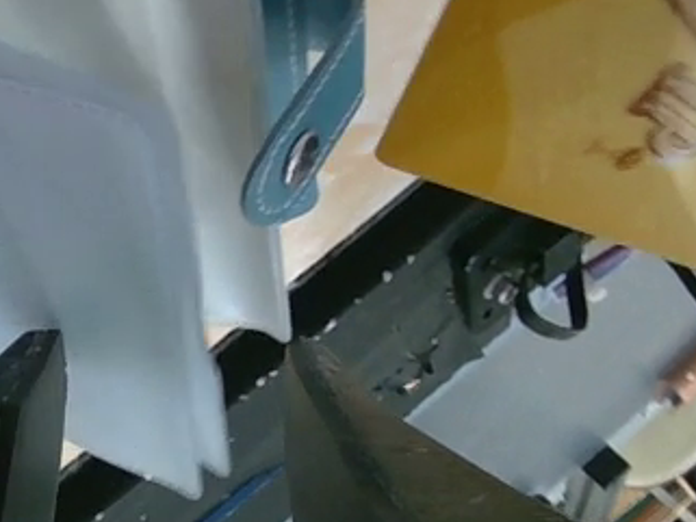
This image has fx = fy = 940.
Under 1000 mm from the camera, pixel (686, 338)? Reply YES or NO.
YES

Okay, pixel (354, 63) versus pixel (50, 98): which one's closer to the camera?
pixel (50, 98)

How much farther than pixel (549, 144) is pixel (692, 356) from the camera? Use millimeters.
648

